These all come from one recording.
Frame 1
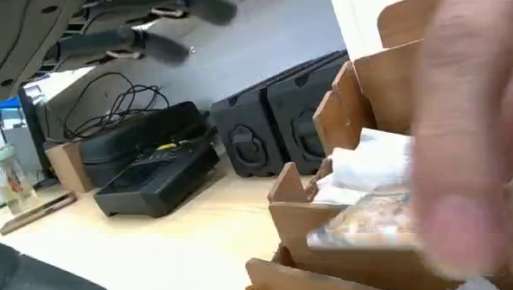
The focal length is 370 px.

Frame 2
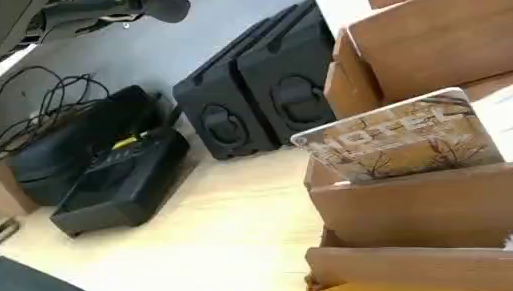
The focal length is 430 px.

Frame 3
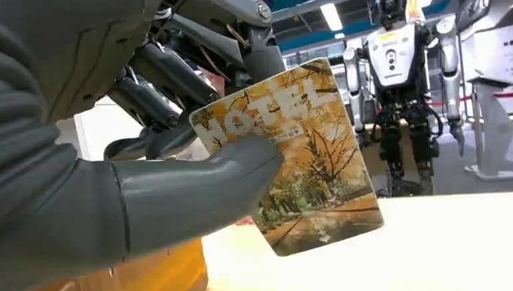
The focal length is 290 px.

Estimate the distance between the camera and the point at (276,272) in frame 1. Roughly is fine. 13 cm.
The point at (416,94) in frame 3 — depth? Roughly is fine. 156 cm.
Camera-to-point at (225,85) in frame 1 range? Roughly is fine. 67 cm.
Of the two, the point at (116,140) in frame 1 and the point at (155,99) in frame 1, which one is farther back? The point at (155,99) in frame 1.
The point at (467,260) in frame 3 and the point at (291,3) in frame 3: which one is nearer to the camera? The point at (467,260) in frame 3.
